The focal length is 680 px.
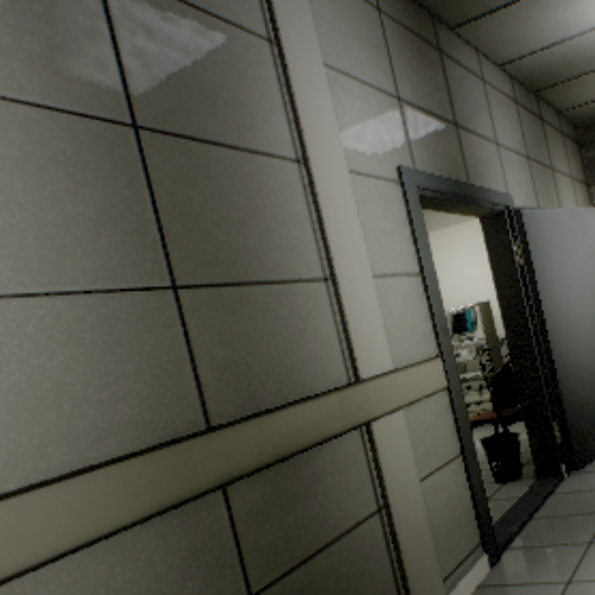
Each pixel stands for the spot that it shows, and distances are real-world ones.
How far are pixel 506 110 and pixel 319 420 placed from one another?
3.99m

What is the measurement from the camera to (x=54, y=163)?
1.98 meters

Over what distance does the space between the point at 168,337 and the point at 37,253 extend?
1.38 ft

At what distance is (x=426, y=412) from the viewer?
10.8 feet

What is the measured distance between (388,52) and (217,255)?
207cm

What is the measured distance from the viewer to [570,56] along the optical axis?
18.3 ft

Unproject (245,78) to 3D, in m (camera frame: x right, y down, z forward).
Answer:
(-0.16, -0.80, 2.74)

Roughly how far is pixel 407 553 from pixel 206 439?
4.02 ft

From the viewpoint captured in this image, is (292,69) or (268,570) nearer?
(268,570)

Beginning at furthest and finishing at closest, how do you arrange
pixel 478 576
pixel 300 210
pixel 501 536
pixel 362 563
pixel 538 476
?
pixel 538 476
pixel 501 536
pixel 478 576
pixel 300 210
pixel 362 563

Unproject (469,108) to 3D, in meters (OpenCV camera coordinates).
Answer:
(1.24, -1.32, 4.80)

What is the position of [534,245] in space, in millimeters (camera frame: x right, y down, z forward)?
(1791, -391, 4962)

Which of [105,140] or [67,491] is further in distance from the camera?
[105,140]

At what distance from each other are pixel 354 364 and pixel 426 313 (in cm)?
84

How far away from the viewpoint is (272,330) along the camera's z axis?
2506 millimetres

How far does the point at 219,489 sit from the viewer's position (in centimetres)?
205

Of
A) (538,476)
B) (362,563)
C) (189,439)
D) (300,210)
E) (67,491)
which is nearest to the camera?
(67,491)

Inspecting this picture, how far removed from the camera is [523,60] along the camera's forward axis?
18.1ft

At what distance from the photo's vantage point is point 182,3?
8.41 feet

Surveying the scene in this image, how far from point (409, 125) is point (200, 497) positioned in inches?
102

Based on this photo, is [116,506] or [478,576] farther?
[478,576]

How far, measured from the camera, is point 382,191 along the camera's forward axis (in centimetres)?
343

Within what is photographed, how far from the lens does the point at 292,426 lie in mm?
2371
